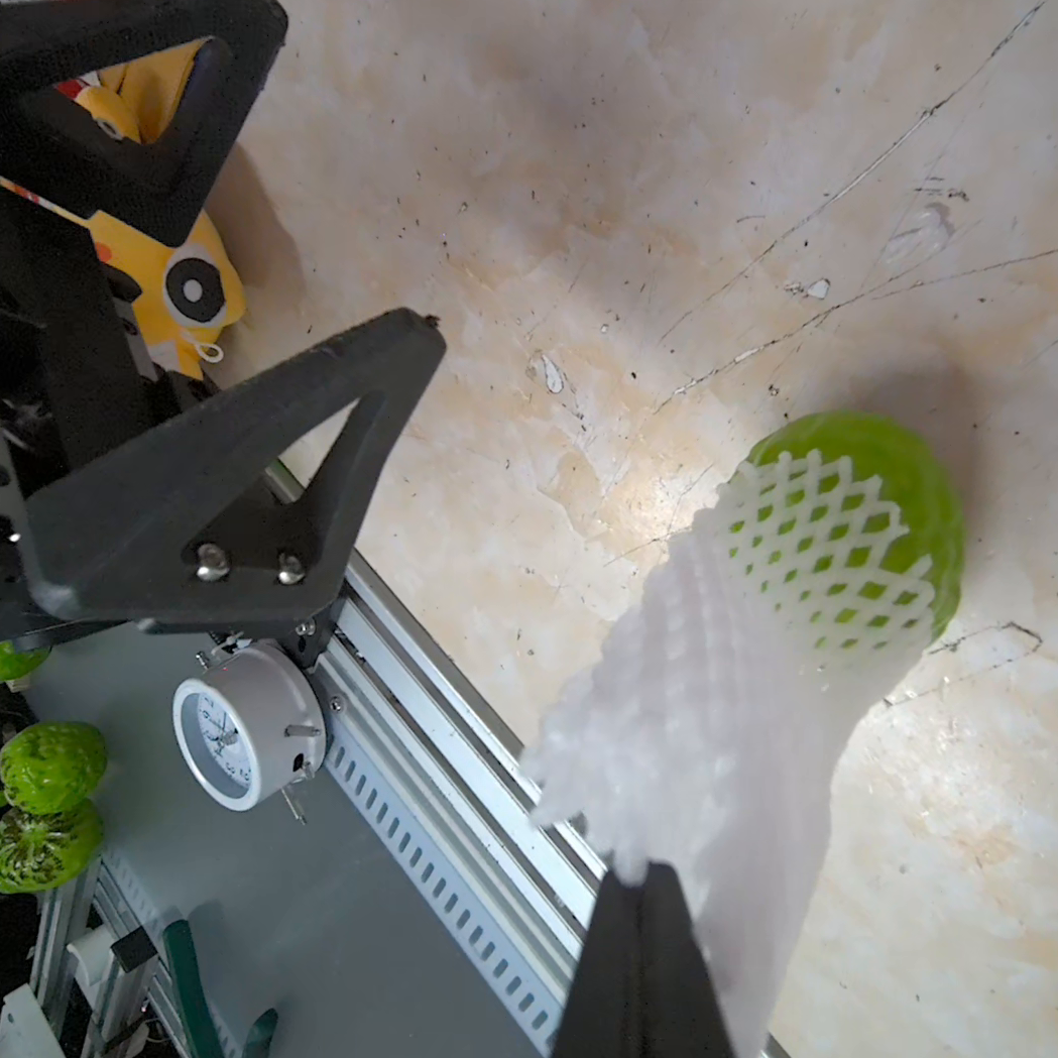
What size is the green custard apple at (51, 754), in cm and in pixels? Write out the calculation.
Actual span ~ 7.0 cm
Edges: (46, 723), (60, 810)
Span in the image = sqrt((60 - 46)**2 + (810 - 723)**2) = 88 px
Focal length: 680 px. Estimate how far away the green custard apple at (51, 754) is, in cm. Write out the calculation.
Depth = focal length * actual span / span in the image = 680 * 7.0 / 88 = 54.1 cm
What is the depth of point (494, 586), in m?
0.339
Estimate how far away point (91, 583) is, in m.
0.118
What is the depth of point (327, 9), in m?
0.328
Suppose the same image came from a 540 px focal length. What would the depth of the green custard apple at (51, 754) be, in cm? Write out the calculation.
Depth = focal length * actual span / span in the image = 540 * 7.0 / 88 = 43.0 cm
